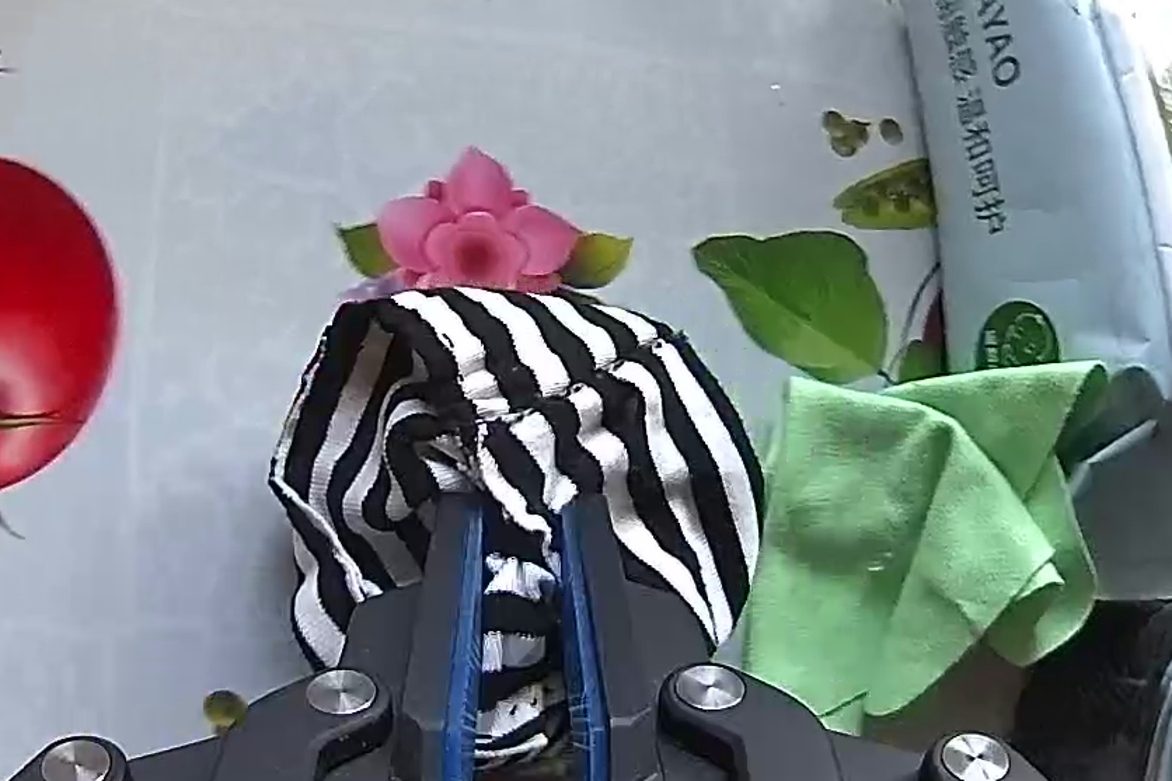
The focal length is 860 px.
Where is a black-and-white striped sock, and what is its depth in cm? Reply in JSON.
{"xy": [529, 403], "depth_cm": 12.1}
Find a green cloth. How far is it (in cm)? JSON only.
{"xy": [918, 536], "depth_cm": 16.2}
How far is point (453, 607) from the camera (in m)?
0.089
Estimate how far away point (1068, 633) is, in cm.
14.3
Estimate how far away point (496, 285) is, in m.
0.171
